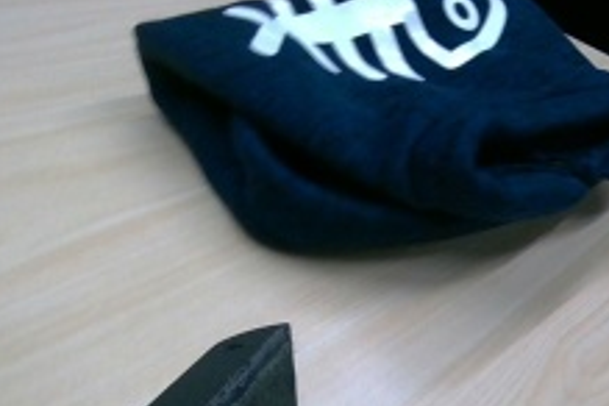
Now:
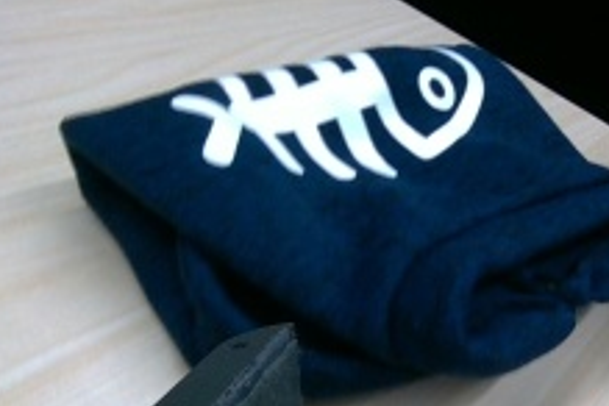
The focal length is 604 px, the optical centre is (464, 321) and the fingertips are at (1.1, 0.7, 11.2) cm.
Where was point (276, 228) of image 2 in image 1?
[314, 99]
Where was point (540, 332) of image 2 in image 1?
[548, 184]
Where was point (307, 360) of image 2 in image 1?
[338, 203]
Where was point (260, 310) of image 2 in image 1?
[298, 163]
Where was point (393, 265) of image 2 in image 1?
[414, 123]
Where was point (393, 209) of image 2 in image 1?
[416, 91]
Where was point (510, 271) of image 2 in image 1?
[521, 141]
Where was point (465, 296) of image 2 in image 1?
[475, 135]
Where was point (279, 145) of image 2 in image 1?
[317, 52]
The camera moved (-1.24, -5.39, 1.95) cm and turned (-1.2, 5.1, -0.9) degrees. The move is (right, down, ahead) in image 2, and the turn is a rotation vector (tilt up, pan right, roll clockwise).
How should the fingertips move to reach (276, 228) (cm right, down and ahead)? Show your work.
In image 1: (314, 99)
Lens distortion: small
Corrected for the turn = (314, 99) rotated by (1.2, -5.1, 0.9) degrees = (258, 76)
Disparity in y = 76 - 228 = -152 px
Pixels from centre = 76 - 321 = -245 px
Depth = (focal length * move down - pixels from centre * move ahead) / disparity = (604 * (-5.39) - (-245) * 1.95) / (-152) = (-3255.56 - (-477.75)) / (-152) = -2777.81 / (-152) = 18.3 cm
Right of the camera = (x - centre x) * depth / focal length = (276 - 464) * 18.3 / 604 = -5.7 cm
Down from the camera = (y - centre y) * depth / focal length = (228 - 321) * 18.3 / 604 = -2.8 cm
From the fingertips = (right, down, depth) - fingertips = (-5.7, -2.8, 18.3) - (1.1, 0.7, 11.2) = (-6.8, -3.5, 7.1) cm
Would the fingertips close on that exact spot? no
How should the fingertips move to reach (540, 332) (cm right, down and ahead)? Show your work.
In image 1: (548, 184)
Lens distortion: small
Corrected for the turn = (548, 184) rotated by (1.2, -5.1, 0.9) degrees = (496, 173)
Disparity in y = 173 - 332 = -159 px
Pixels from centre = 173 - 321 = -148 px
Depth = (focal length * move down - pixels from centre * move ahead) / disparity = (604 * (-5.39) - (-148) * 1.95) / (-159) = (-3255.56 - (-288.6)) / (-159) = -2966.96 / (-159) = 18.7 cm
Right of the camera = (x - centre x) * depth / focal length = (540 - 464) * 18.7 / 604 = 2.4 cm
Down from the camera = (y - centre y) * depth / focal length = (332 - 321) * 18.7 / 604 = 0.3 cm
From the fingertips = (right, down, depth) - fingertips = (2.4, 0.3, 18.7) - (1.1, 0.7, 11.2) = (1.3, -0.4, 7.5) cm
Would the fingertips close on that exact spot? no
